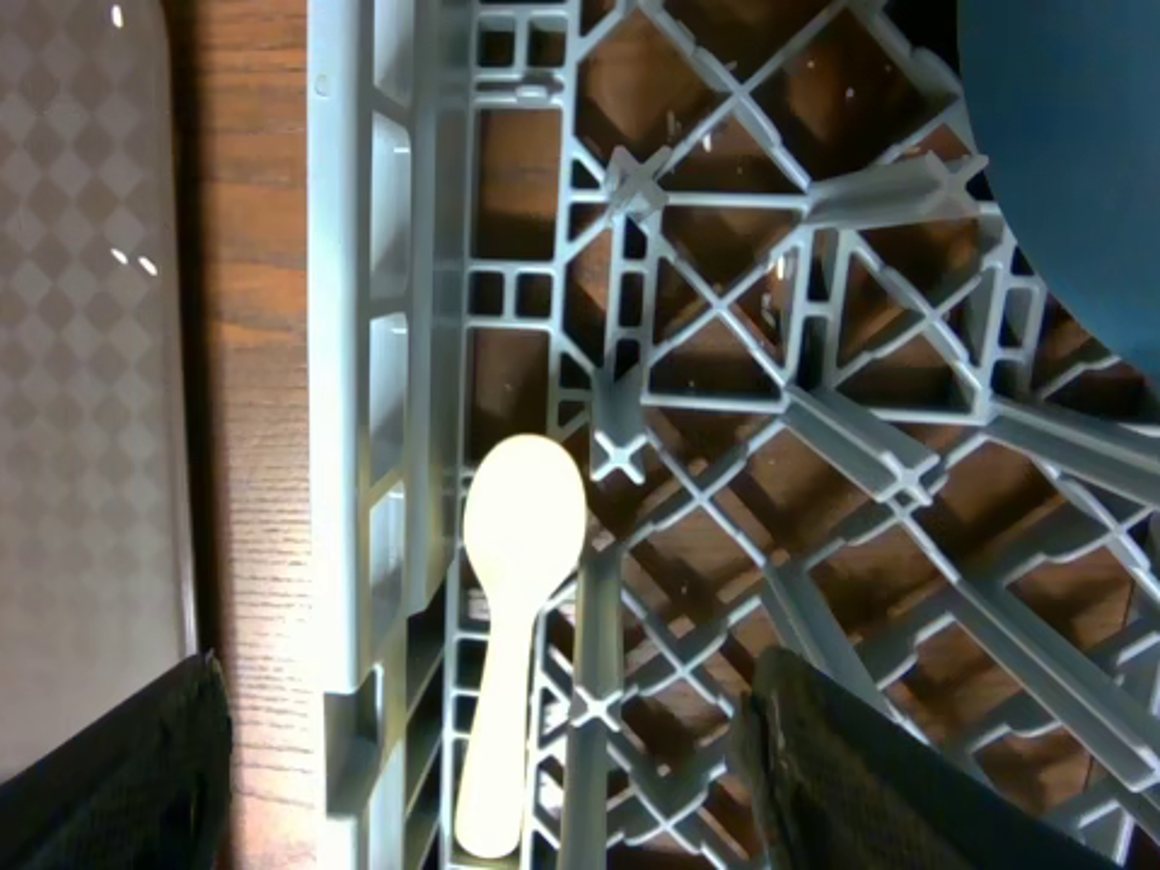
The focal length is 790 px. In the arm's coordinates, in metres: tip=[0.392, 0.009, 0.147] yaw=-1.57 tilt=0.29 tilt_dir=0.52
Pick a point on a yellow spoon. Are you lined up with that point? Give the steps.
Yellow spoon: pixel (525, 511)
Where the gripper would land: (538, 487)
Error right in the image ≈ -0.004 m
Error up in the image ≈ -0.007 m
Image right, in the arm's axes = (cos(yaw), sin(yaw)) = (cos(-1.57), sin(-1.57)) = (0.001, -1.000)
Image up, in the arm's axes = (-sin(yaw), cos(yaw)) = (1.000, 0.001)
Move = error right × image right + error up × image up = -0.004 × (0.001, -1.000) + (-0.007) × (1.000, 0.001) = (-0.007, 0.004) m
Goal = tip + move = (0.392, 0.009) + (-0.007, 0.004) = (0.385, 0.013) m
Distance to move = √((-0.007)² + 0.004²) = 0.008 m
Lined up (within 0.02 m)? 0.008 < 0.02, so yes
